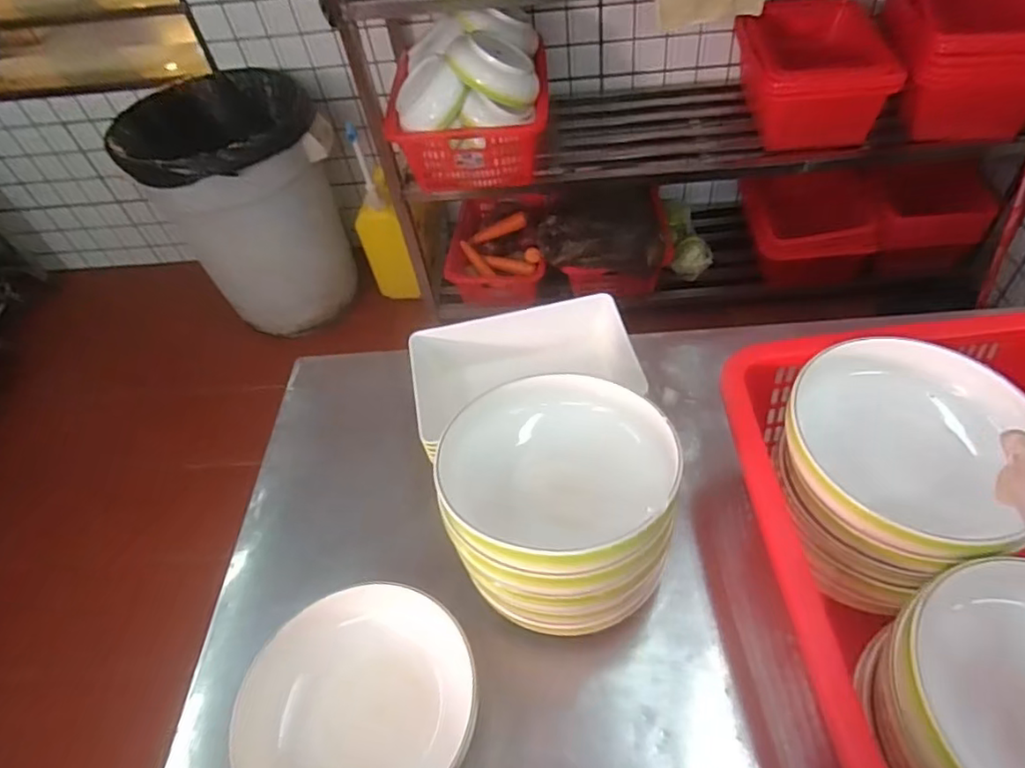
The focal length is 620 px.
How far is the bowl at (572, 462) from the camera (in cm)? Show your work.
Endpoints: (433, 473), (681, 473)
Actual size: about 25.3 cm
Apparent size = 681 - 433 = 248 px
Distance = focal length * actual size / apparent size = 620 * 25.3 / 248 = 63.2 cm
